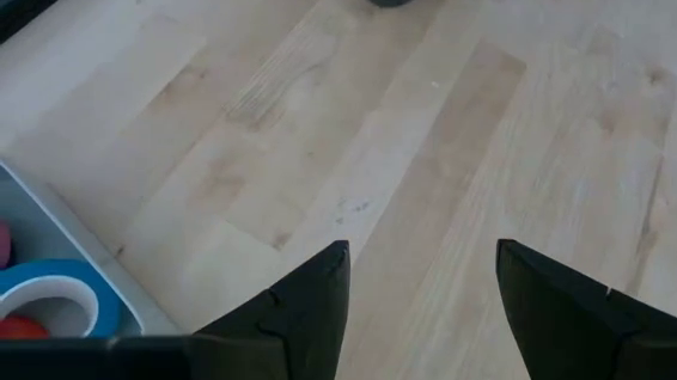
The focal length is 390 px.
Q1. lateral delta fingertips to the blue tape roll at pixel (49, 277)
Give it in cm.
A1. Maybe 18.6 centimetres left.

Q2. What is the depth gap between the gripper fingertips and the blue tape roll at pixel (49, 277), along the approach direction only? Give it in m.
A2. Approx. 0.074 metres.

